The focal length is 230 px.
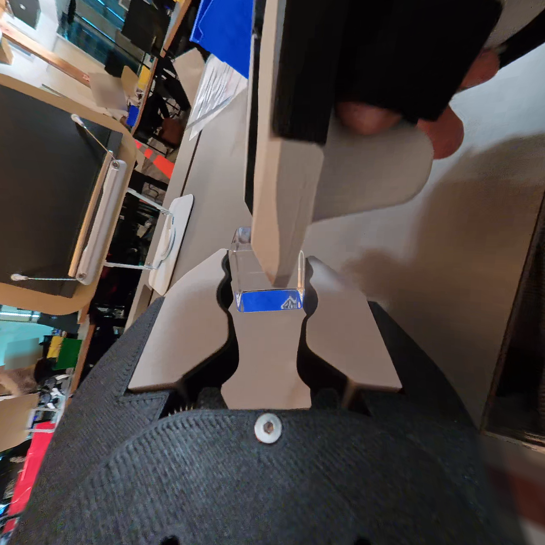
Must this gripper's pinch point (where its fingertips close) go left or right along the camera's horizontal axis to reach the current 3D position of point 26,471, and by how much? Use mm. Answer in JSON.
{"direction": "left", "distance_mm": 1607}

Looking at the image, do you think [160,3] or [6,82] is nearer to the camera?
[6,82]

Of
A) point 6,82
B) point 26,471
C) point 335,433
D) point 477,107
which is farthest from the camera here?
point 26,471

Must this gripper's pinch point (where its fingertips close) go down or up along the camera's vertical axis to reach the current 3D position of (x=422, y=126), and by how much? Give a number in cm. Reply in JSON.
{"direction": "up", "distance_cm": 5.4}

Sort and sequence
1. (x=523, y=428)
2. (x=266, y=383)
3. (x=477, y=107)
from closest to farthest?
(x=523, y=428), (x=477, y=107), (x=266, y=383)

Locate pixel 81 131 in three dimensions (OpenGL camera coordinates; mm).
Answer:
(-305, 225, -365)

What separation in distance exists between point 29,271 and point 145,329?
1.443 feet

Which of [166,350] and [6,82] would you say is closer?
[166,350]

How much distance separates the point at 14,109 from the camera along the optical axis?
343 millimetres

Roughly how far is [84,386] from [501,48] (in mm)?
179

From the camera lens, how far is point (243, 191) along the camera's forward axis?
0.329 meters

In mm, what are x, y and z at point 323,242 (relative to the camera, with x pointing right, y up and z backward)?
(44, 26, -198)

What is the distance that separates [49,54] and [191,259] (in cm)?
729.2

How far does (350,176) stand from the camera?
73mm

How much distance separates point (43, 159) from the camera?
1.165ft

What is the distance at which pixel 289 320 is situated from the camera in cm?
20.6

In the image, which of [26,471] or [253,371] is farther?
[26,471]

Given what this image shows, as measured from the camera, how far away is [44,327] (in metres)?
4.406

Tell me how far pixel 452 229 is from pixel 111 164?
46.0 cm

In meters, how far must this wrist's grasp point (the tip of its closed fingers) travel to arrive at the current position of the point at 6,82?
0.517

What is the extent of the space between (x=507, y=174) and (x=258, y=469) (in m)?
0.170

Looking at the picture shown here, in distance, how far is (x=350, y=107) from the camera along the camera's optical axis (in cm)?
6.0

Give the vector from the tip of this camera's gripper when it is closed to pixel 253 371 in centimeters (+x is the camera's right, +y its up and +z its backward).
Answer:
(-1.7, -10.7, -8.2)

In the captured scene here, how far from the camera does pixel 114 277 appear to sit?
5.631ft

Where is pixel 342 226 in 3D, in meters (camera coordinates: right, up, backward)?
(0.057, 0.038, -0.187)

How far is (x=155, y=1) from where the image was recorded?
2.817m

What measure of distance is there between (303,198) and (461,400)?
12.6 centimetres
